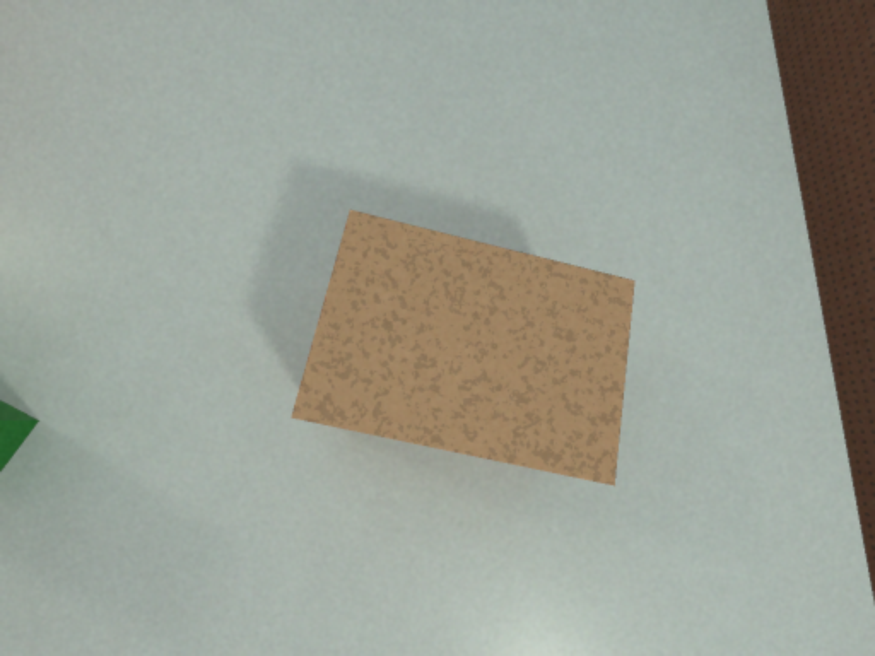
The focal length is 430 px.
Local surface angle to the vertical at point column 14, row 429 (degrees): 0°
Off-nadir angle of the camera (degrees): 15°
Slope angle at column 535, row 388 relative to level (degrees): 0°
